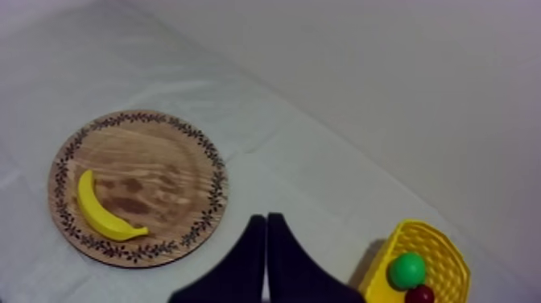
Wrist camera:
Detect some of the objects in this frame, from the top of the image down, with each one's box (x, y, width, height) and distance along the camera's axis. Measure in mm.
- round wooden plate: [48, 110, 180, 158], 481 mm
- yellow banana: [77, 170, 72, 72], 367 mm
- yellow basket: [358, 220, 112, 83], 445 mm
- green ball: [389, 252, 37, 38], 446 mm

